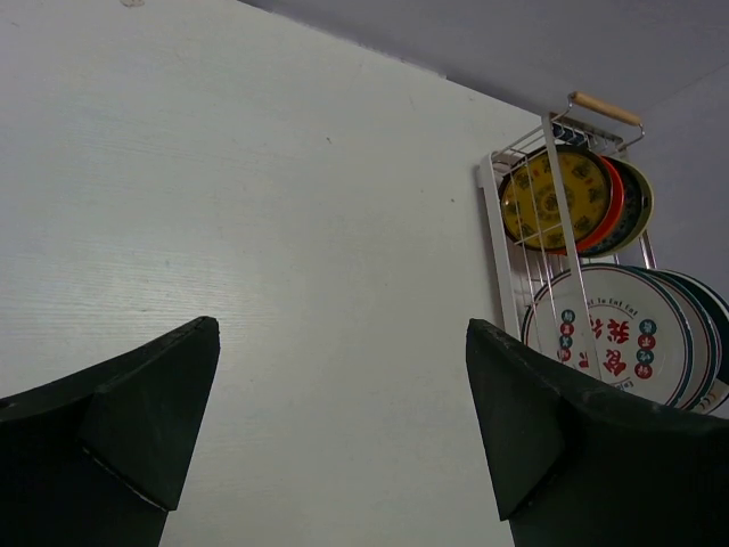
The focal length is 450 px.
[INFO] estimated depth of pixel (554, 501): 8.2 centimeters
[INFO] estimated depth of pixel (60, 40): 44.1 centimeters
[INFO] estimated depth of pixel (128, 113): 45.7 centimeters
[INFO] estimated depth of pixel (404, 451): 51.5 centimeters
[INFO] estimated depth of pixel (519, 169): 63.9 centimeters
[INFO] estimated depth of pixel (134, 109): 46.1 centimeters
